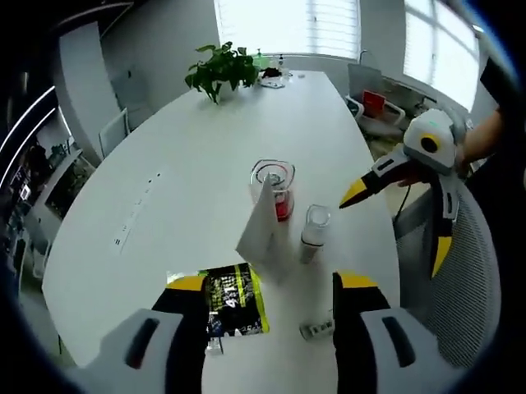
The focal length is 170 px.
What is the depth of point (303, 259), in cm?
24.5
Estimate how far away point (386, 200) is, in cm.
32.0
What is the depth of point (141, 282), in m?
0.24
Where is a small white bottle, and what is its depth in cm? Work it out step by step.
Pixel: (314, 231)
Edge pixels: (304, 223), (326, 228)
Size in pixels = √((326 − 304)² + (228 − 223)²) = 23 px
Real size ≈ 2.3 cm
Depth = focal length × real size / size in pixels = 170 × 2.3 / 23 = 17.0 cm
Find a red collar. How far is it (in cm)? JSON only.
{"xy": [283, 208], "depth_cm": 17.4}
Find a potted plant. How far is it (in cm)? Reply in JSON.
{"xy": [220, 70], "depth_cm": 61.9}
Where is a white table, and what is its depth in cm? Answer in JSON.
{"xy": [197, 164], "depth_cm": 45.2}
